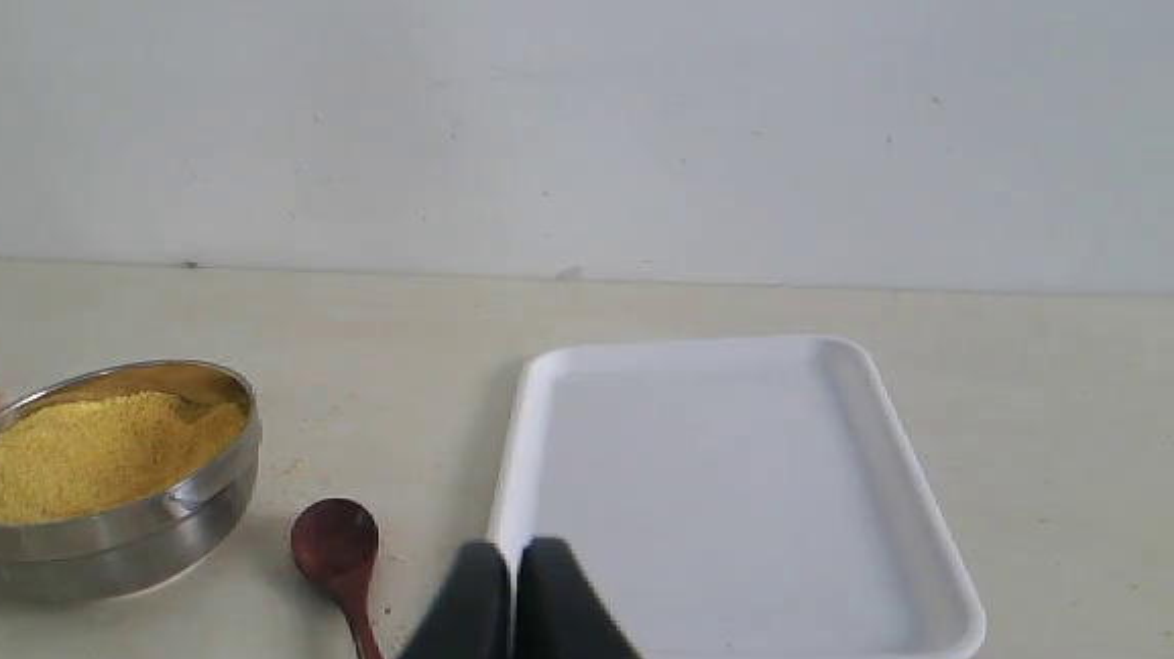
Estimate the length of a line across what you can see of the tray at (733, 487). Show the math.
Actual size ≈ 19.7 cm
Edge pixels: (495, 504), (936, 504)
Apparent size = 936 − 495 = 441 px
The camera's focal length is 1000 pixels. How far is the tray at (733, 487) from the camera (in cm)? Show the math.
Depth = focal length × actual size ÷ apparent size = 1000 × 19.7 ÷ 441 = 44.7 cm
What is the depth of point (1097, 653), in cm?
37.2
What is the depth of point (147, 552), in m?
0.42
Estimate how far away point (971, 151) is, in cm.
60.1
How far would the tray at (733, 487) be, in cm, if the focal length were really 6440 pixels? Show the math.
Depth = focal length × actual size ÷ apparent size = 6440 × 19.7 ÷ 441 = 287.7 cm
